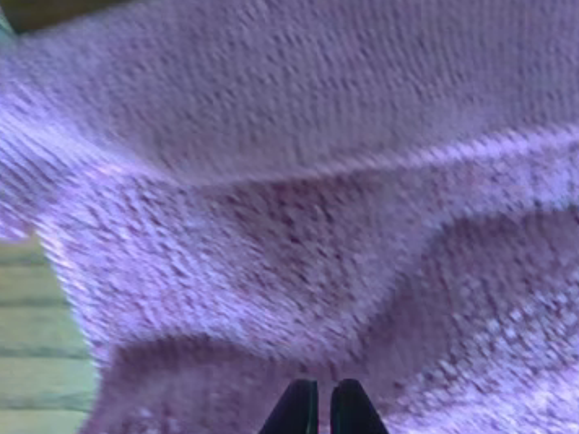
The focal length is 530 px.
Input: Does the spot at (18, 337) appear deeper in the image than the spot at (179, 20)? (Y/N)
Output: Y
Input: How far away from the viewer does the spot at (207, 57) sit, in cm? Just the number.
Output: 9.3
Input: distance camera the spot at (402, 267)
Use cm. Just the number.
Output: 10.4
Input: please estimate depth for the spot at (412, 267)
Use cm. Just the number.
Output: 10.4
